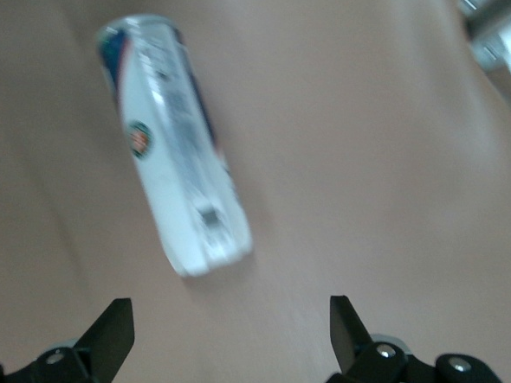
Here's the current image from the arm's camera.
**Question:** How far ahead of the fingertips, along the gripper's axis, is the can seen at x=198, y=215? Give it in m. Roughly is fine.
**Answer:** 0.11 meters

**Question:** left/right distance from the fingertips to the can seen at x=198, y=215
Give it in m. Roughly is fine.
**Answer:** Left: 0.03 meters

